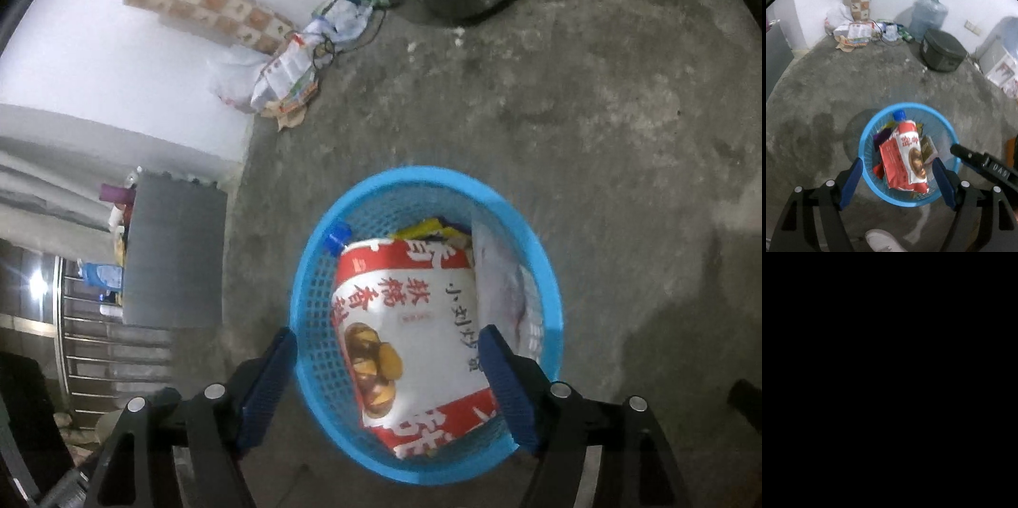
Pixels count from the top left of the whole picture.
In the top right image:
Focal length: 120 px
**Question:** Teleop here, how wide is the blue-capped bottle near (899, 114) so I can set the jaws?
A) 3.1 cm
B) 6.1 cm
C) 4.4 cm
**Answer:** A

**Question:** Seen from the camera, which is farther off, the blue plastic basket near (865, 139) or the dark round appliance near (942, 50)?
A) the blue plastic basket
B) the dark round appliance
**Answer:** B

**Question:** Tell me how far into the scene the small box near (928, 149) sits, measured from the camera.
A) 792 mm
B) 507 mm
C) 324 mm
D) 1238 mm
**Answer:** C

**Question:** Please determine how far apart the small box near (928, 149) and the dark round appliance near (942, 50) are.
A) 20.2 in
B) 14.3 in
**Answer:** A

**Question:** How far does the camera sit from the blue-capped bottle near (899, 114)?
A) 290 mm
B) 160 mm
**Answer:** A

